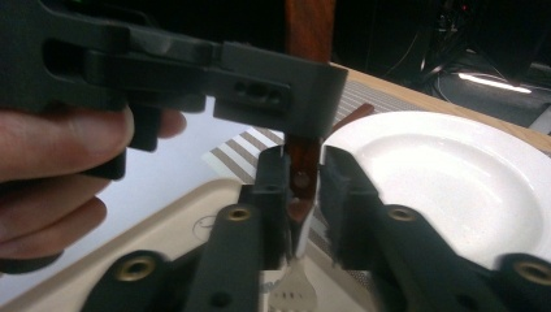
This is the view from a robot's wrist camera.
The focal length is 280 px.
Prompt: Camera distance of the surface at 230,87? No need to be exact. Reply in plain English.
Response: The camera is separated from the surface at 230,87 by 8 centimetres.

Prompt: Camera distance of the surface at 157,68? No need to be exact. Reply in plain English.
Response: The camera is separated from the surface at 157,68 by 7 centimetres.

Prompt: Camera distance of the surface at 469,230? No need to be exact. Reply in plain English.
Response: The camera is separated from the surface at 469,230 by 23 centimetres.

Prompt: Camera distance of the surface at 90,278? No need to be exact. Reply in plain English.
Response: The camera is separated from the surface at 90,278 by 24 centimetres.

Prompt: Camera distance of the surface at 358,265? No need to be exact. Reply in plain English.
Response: The camera is separated from the surface at 358,265 by 8 centimetres.

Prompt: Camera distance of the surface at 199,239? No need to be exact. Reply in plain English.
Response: The camera is separated from the surface at 199,239 by 26 centimetres.

